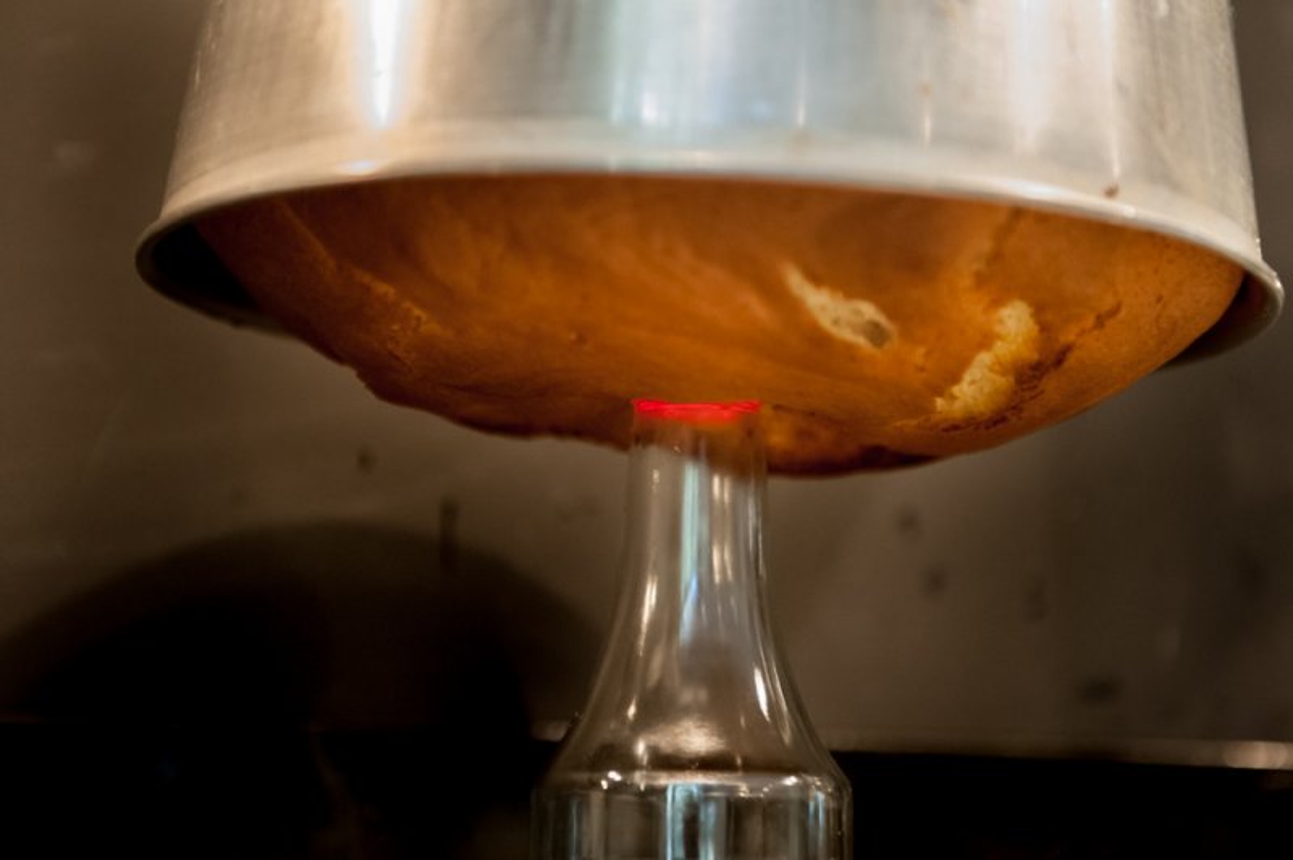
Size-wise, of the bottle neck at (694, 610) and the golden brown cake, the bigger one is the golden brown cake.
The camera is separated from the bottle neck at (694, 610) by 0.52 m.
